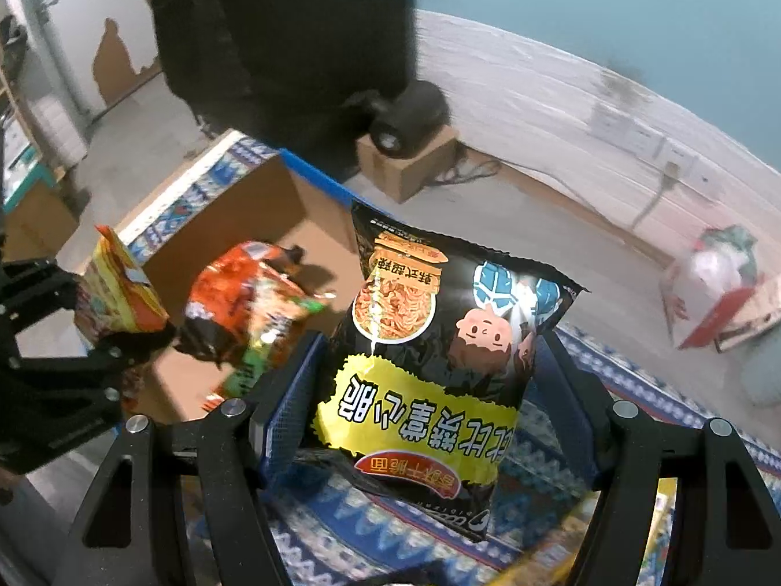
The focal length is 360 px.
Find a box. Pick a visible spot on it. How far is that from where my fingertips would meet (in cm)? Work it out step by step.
Where the fingertips would meet: pixel (433, 345), depth ≈ 12.9 cm
Box: pixel (401, 179), depth ≈ 89.0 cm
Forward = object depth − fingertip depth = 89.0 − 12.9 = 76.1 cm
Right of the fingertips ≈ -7.3 cm
Down from the fingertips ≈ -20.7 cm
Straight-line distance = √(forward² + right² + down²) = √(76.1² + (-7.3)² + (-20.7)²) = 79.2 cm
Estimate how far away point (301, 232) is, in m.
0.43
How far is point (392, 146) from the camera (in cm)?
85.3
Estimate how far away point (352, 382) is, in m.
0.09
